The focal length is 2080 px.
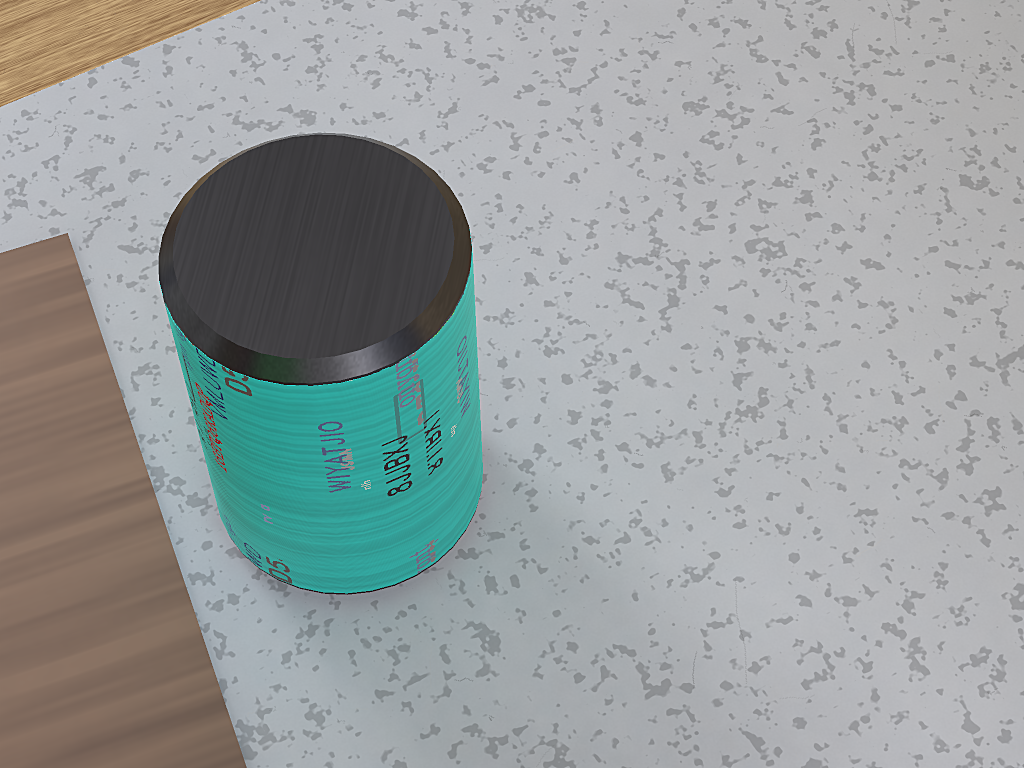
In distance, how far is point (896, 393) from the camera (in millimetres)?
592

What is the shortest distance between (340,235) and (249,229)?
0.071ft

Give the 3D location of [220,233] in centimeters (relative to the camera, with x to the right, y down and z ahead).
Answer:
(-6.9, -3.5, 48.8)

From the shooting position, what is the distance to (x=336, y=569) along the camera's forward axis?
0.542 meters

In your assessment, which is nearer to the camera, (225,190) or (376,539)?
(225,190)

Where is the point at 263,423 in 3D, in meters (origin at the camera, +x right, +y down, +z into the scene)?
(-0.058, 0.009, 0.487)

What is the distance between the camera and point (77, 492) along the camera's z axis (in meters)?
0.575

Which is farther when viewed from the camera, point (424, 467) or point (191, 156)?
point (191, 156)

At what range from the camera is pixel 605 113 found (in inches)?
25.65

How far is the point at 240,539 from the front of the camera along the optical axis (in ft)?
1.815

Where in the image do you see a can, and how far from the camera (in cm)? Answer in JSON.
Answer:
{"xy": [330, 357], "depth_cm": 46.8}

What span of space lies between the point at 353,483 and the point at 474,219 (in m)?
0.145

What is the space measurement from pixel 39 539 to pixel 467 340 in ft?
0.477

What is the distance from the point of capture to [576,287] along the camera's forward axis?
614mm

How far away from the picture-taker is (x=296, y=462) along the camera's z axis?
49.9cm

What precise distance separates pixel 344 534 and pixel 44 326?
5.30 inches

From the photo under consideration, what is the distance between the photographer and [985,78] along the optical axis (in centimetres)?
65.7

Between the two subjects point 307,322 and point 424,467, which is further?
point 424,467
